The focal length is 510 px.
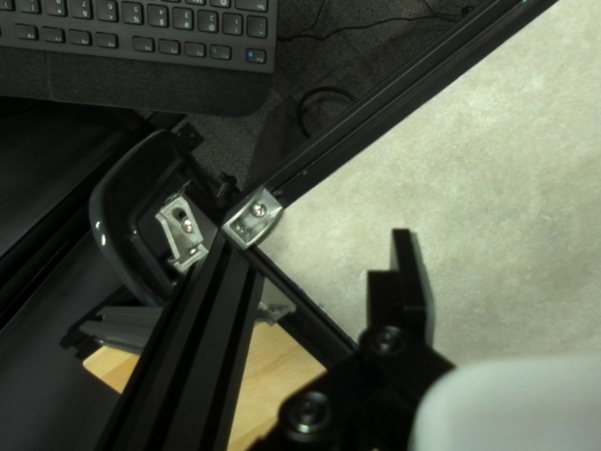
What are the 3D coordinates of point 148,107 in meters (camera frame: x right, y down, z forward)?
(-0.131, -0.104, 0.467)

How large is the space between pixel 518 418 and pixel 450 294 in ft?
0.906

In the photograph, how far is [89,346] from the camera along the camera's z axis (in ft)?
1.182

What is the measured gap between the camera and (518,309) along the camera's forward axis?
13.35 inches

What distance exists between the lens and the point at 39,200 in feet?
2.657

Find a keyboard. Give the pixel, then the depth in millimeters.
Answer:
(80, 11), 419 millimeters

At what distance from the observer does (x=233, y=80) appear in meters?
0.441

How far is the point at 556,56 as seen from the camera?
0.265m

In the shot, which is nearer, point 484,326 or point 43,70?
point 484,326

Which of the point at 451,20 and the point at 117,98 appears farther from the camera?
the point at 451,20

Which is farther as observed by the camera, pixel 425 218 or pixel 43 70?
pixel 43 70

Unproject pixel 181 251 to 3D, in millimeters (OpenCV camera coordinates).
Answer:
(-63, 14, 283)

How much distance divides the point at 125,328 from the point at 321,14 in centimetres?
92.9

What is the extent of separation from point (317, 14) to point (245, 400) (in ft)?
2.959

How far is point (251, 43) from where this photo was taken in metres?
0.421

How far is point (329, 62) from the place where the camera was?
3.680ft

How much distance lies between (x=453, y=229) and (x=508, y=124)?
7.1 centimetres

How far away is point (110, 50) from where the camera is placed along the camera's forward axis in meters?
0.430
